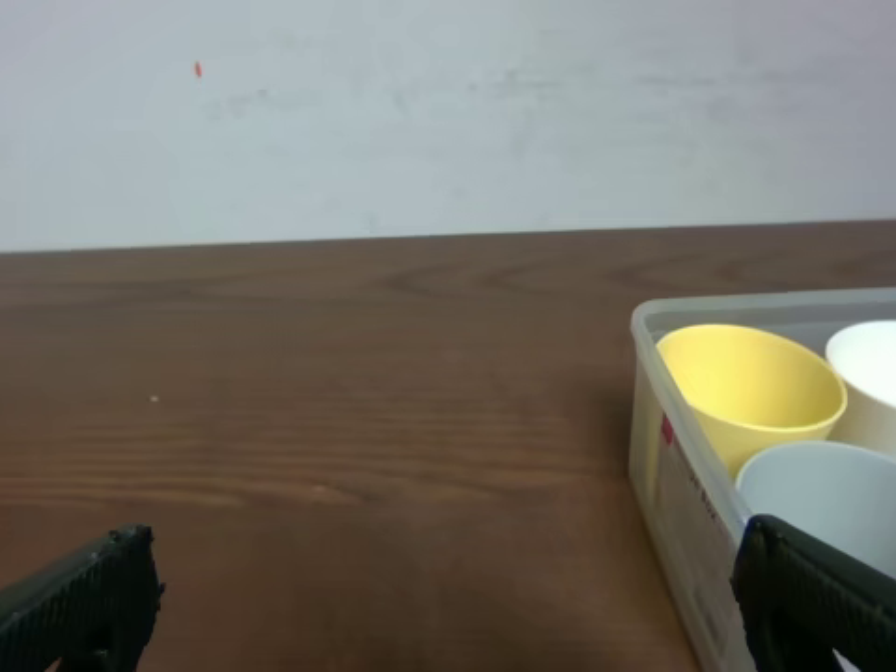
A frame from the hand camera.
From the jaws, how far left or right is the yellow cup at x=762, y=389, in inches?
right: 6.0 inches
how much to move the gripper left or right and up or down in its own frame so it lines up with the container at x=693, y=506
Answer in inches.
right: 3.6 inches, then down: 3.0 inches
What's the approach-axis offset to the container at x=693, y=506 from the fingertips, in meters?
0.101 meters
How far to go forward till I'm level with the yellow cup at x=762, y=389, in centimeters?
17.6 centimeters
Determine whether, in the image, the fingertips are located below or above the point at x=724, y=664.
above
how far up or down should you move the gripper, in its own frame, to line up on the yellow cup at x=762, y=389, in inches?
down: 2.8 inches
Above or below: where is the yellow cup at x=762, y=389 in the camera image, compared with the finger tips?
above
